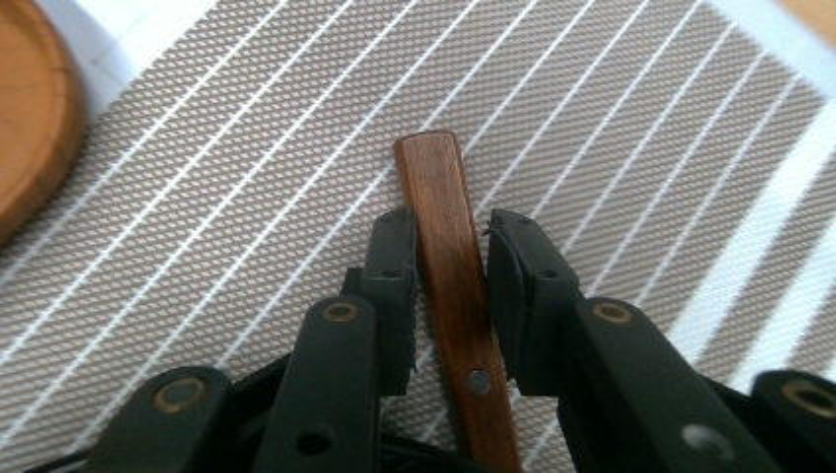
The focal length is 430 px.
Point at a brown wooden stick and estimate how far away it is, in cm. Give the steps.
Pixel: (428, 156)
Endpoints: (431, 309), (485, 298)
Span in pixels = sqrt((485 - 431)^2 + (309 - 298)^2) = 55 px
Real span: about 1.2 cm
Distance = focal length * real span / span in pixels = 430 * 1.2 / 55 = 9.4 cm
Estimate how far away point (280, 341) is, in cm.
10.5
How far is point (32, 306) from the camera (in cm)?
9.9
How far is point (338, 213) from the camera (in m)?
0.110
